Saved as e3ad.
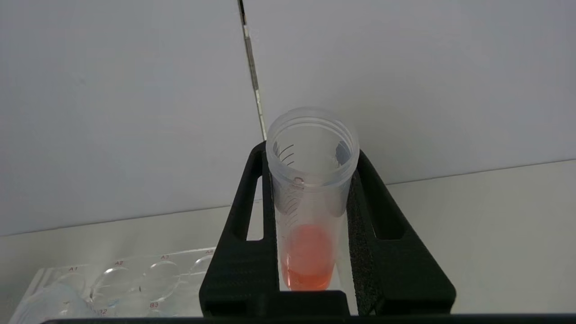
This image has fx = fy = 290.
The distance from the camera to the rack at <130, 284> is 25.0 centimetres.
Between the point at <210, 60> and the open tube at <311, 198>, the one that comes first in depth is the open tube at <311, 198>.
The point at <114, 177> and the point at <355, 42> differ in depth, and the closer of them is the point at <355, 42>.
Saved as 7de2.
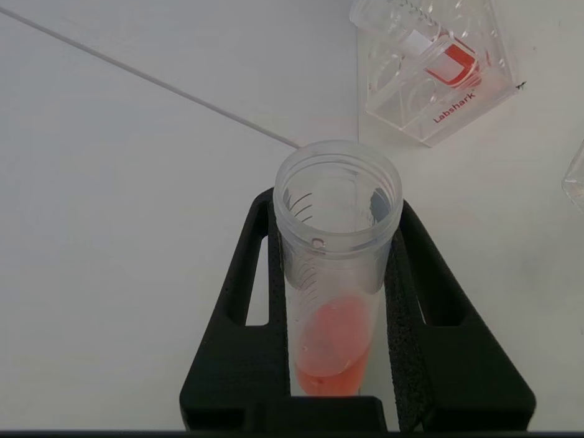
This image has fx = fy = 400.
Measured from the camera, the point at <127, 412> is 24.2 centimetres away.
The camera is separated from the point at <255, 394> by 6.6 centimetres.
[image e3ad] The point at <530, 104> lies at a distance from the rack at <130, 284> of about 42.2 centimetres.
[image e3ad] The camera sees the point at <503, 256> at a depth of 29.2 centimetres.
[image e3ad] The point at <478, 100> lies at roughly 28.6 centimetres from the camera.
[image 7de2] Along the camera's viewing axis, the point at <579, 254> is 22.9 centimetres out.
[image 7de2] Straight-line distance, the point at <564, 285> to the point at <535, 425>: 8.1 centimetres.
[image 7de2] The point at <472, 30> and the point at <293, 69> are 19.2 centimetres apart.
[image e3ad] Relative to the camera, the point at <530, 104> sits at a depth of 29.5 centimetres.
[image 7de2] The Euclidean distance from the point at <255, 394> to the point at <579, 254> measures 23.7 centimetres.
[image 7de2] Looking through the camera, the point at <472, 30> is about 30.3 centimetres away.
